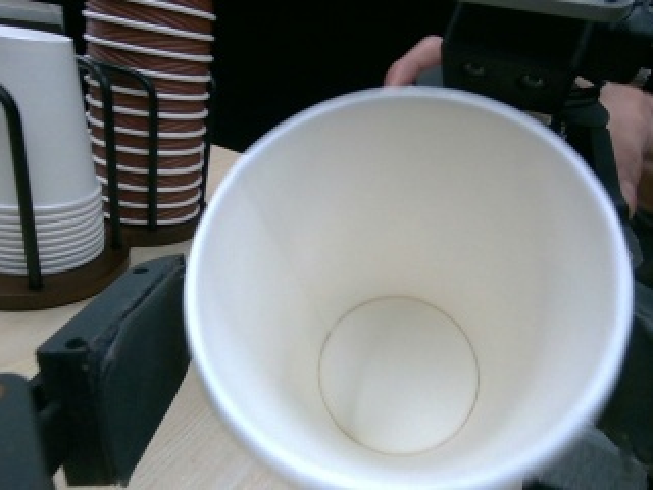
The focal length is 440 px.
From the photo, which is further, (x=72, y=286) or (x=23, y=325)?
(x=72, y=286)

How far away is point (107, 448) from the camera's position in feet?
0.216

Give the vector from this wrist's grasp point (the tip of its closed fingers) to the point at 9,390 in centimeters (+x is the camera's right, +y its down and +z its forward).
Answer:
(-5.5, 1.4, -5.1)

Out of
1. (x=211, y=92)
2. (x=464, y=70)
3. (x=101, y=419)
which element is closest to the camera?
(x=101, y=419)

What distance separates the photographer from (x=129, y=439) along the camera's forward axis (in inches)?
2.78

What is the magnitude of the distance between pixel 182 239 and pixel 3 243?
12.6 cm

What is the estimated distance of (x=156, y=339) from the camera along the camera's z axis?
0.076 meters

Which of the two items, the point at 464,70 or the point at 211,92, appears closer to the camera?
the point at 464,70

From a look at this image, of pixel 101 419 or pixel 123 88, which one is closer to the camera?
pixel 101 419

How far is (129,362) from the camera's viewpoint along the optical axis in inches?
2.68

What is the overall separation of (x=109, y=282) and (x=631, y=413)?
0.288m

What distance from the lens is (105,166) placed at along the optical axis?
31.6cm

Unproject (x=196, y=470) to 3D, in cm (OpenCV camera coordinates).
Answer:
(-5.4, 9.4, 18.4)

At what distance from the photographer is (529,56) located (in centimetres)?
14.5

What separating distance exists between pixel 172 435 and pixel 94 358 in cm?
15.7

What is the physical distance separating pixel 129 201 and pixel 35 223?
0.086 m

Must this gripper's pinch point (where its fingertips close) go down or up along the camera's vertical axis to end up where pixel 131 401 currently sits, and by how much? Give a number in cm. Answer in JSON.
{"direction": "down", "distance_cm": 1.9}

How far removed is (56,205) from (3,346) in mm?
81

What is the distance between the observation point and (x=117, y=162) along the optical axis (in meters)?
0.319

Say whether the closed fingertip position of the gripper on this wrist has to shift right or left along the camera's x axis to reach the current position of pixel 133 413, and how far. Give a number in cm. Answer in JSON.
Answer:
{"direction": "left", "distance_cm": 4.2}

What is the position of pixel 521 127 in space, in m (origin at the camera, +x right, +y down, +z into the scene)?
(0.032, -0.019, 0.071)

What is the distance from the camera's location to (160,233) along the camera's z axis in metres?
0.343

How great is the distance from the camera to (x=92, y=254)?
0.289 meters

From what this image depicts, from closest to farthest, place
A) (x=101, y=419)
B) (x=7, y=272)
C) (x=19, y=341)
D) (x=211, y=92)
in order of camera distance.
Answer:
1. (x=101, y=419)
2. (x=19, y=341)
3. (x=7, y=272)
4. (x=211, y=92)

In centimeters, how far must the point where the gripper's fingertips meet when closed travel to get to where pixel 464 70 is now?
9.5

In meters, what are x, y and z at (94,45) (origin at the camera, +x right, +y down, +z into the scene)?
(-0.157, -0.135, 0.298)
